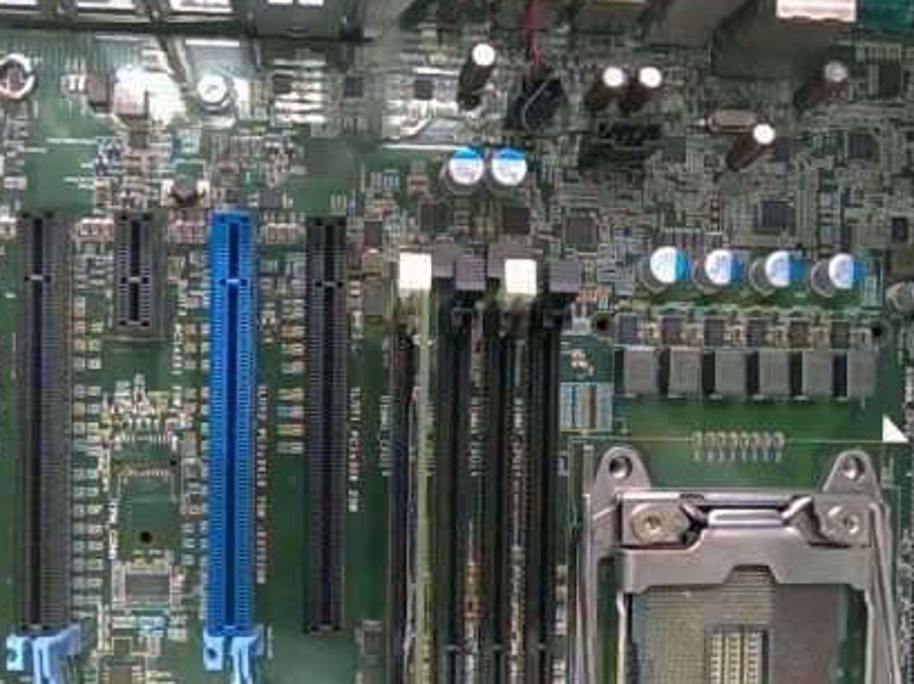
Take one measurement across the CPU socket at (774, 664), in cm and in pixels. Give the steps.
True span ≈ 7.9 cm
Opposite edges: (570, 663), (901, 666)
Span in pixels = √((901 - 570)² + (666 - 663)²) = 331 px
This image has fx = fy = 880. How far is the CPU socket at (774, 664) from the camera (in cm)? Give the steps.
Depth = focal length · true span / span in pixels = 880 · 7.9 / 331 = 21.0 cm
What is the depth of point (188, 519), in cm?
19.8
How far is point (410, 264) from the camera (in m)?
0.182
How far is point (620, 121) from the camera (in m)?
0.195
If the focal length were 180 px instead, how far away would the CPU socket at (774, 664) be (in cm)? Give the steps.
Depth = focal length · true span / span in pixels = 180 · 7.9 / 331 = 4.3 cm
